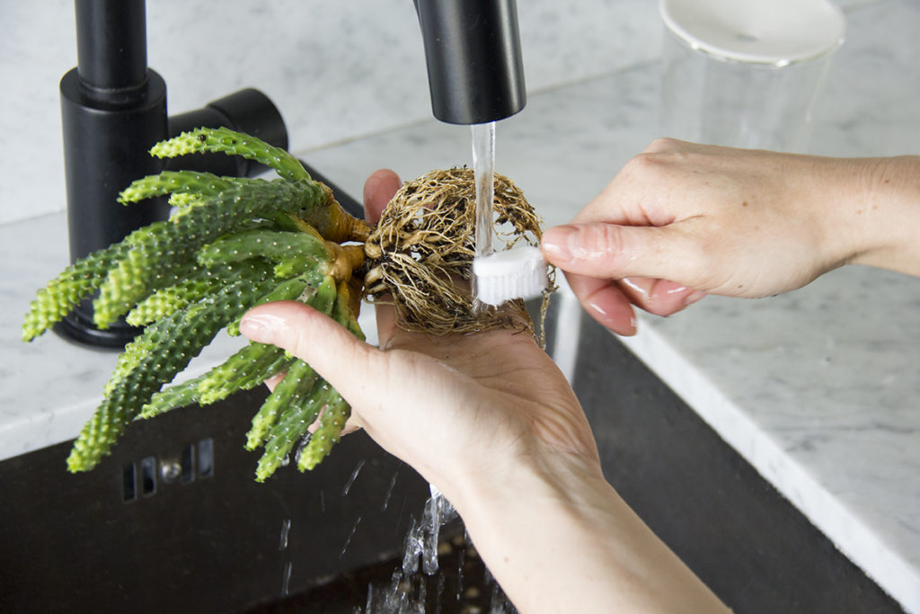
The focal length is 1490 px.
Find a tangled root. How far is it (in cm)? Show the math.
Position in the image: (444, 253)
Opposite edges: (399, 324), (497, 174)
Apparent size = √((497 - 399)² + (324 - 174)²) = 179 px
Real size ≈ 6.8 cm
Depth = focal length · real size / apparent size = 1490 · 6.8 / 179 = 56.6 cm
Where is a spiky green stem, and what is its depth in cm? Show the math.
Position in the image: (155, 369)
Opposite edges: (67, 466), (238, 281)
Apparent size = √((238 - 67)² + (466 - 281)²) = 252 px
Real size ≈ 8.4 cm
Depth = focal length · real size / apparent size = 1490 · 8.4 / 252 = 49.7 cm
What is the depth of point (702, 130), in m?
0.729
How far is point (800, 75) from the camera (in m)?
0.689
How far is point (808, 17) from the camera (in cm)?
70.3
